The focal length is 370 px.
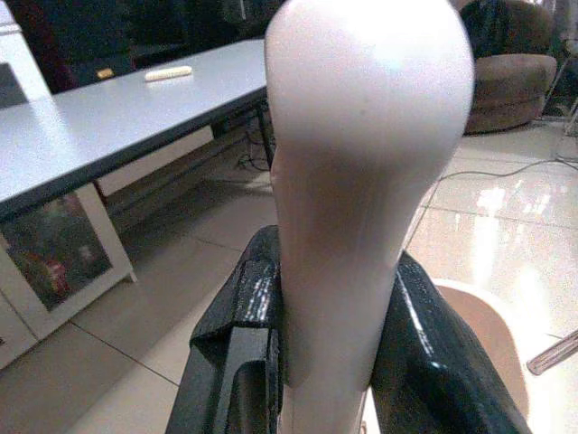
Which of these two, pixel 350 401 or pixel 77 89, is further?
pixel 77 89

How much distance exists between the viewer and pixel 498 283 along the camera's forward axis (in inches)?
41.46

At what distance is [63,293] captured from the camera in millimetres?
1130

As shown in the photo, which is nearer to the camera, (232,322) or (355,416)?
(232,322)

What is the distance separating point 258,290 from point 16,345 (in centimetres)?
130.0

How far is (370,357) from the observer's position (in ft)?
0.238

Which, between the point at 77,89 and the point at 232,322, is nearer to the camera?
the point at 232,322

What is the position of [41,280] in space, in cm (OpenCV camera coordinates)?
(-74.0, 18.6, 107.5)

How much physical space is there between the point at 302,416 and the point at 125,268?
133.3 centimetres

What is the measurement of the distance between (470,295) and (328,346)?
0.431 metres

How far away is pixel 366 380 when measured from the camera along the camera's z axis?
78 mm

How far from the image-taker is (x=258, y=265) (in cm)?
7.2

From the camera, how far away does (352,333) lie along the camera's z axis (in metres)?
0.065

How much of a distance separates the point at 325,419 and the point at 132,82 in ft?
3.547

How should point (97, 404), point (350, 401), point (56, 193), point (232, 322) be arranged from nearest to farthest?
1. point (232, 322)
2. point (350, 401)
3. point (56, 193)
4. point (97, 404)

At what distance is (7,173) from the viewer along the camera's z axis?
18.93 inches

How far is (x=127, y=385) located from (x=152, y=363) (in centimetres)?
7.6

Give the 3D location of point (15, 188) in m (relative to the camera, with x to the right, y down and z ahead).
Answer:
(-0.322, -0.033, 0.425)

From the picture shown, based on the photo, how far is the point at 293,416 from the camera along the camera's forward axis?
0.085 meters

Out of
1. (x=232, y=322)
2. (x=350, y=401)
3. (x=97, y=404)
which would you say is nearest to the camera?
(x=232, y=322)

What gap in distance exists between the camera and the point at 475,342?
0.206 ft

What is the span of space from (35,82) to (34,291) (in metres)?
0.586

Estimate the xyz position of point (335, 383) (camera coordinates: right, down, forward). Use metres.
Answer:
(0.009, 0.034, 0.074)
